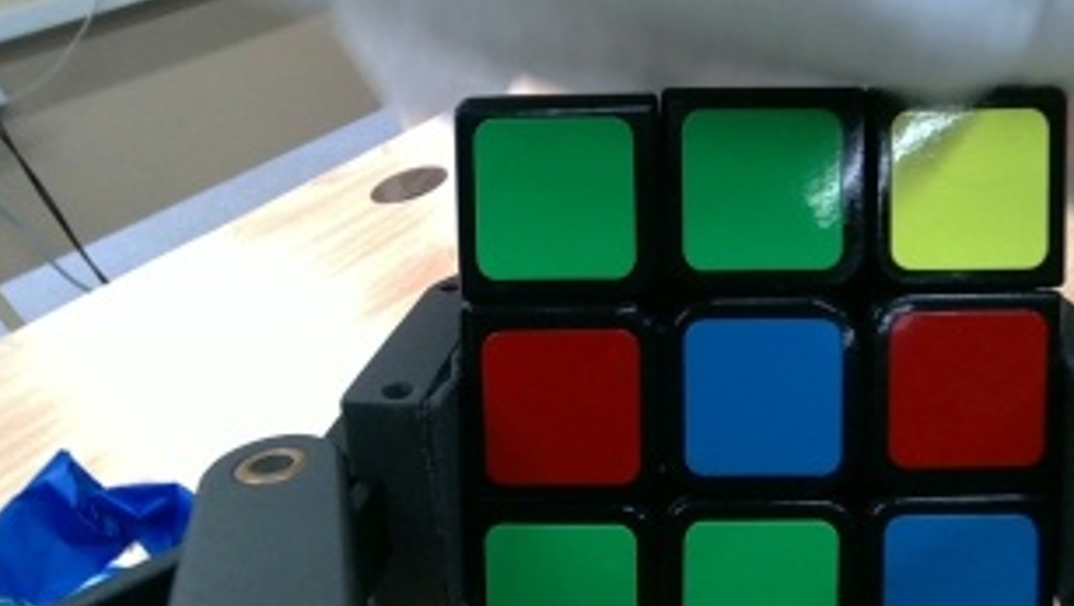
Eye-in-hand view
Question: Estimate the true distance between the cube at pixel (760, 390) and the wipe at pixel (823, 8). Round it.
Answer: 4 centimeters

